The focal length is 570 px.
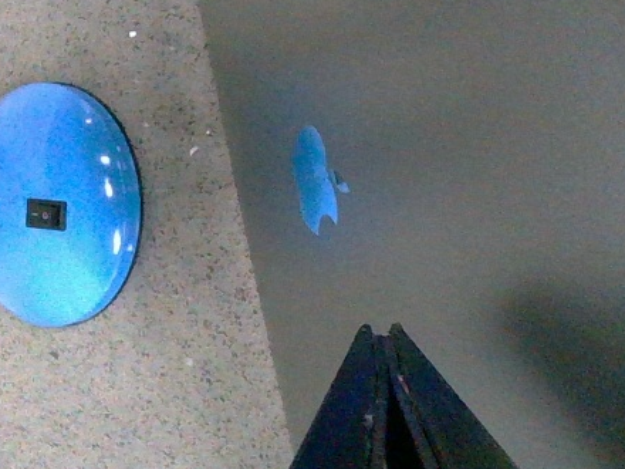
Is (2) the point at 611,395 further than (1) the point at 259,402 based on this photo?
No

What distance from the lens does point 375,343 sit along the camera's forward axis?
0.288 ft

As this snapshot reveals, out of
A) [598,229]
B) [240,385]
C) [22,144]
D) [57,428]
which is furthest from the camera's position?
[57,428]

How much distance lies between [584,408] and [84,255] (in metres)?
0.26

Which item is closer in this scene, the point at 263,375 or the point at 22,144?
the point at 263,375

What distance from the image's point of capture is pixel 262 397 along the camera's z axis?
271mm

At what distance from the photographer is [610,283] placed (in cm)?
7.5

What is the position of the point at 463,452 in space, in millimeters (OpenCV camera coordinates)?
(18, 26, 69)

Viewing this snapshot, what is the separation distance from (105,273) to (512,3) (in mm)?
262

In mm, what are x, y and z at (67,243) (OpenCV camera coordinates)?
(-127, 5, 294)

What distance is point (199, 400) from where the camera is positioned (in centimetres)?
28.9

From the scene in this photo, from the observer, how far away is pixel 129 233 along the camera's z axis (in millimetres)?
294

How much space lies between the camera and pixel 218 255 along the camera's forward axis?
0.915 feet

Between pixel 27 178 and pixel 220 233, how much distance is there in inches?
4.45

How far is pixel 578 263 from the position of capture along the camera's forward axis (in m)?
0.08

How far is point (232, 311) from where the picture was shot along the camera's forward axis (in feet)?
0.91

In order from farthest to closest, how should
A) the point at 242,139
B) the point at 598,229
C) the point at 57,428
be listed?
1. the point at 57,428
2. the point at 242,139
3. the point at 598,229

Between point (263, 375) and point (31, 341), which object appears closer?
point (263, 375)

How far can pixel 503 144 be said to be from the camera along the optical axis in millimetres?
86

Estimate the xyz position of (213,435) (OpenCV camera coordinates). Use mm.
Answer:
(-50, 101, 286)

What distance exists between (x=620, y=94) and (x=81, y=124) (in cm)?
28.2

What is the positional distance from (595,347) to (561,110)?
0.111ft

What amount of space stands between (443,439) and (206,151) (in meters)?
0.23
